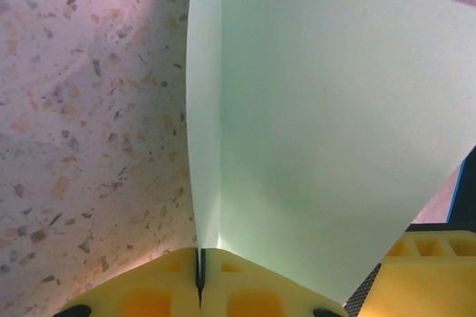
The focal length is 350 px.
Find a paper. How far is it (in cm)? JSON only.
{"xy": [346, 107], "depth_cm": 8.8}
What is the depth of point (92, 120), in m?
0.080
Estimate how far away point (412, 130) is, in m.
0.085
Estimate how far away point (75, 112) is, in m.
0.076
